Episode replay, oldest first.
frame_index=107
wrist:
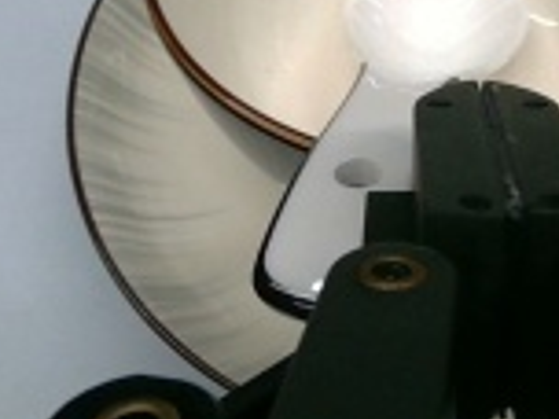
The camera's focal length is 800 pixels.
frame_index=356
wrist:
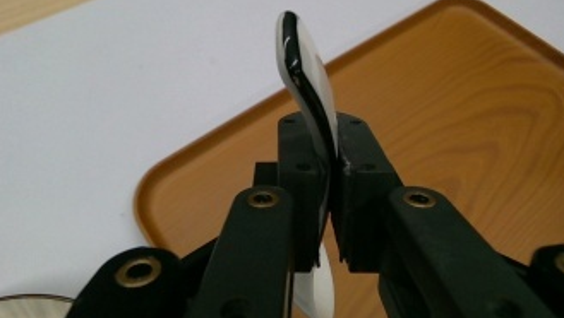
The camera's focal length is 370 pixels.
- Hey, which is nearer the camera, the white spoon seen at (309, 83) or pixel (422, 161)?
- the white spoon seen at (309, 83)
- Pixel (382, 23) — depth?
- 0.358 m
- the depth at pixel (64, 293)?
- 0.233 m
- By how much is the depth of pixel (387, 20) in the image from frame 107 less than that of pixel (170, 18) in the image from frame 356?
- 0.156 m
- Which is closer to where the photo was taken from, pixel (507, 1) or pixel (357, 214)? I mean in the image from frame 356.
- pixel (357, 214)
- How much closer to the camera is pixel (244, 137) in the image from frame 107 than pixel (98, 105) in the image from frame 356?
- 0.163 m
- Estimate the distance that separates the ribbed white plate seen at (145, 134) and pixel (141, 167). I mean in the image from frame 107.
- 0.009 m
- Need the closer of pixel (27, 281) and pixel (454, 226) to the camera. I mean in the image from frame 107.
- pixel (454, 226)
